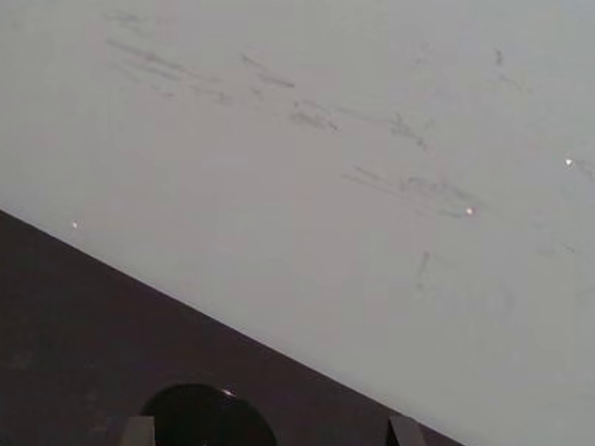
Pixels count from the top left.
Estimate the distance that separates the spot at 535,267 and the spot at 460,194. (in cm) 7.0 cm
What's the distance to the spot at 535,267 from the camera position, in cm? 39.0 cm
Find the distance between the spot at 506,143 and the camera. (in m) 0.374 m
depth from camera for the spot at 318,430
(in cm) 37.4 cm
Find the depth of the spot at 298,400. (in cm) 39.6 cm
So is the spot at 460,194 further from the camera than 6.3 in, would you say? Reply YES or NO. YES
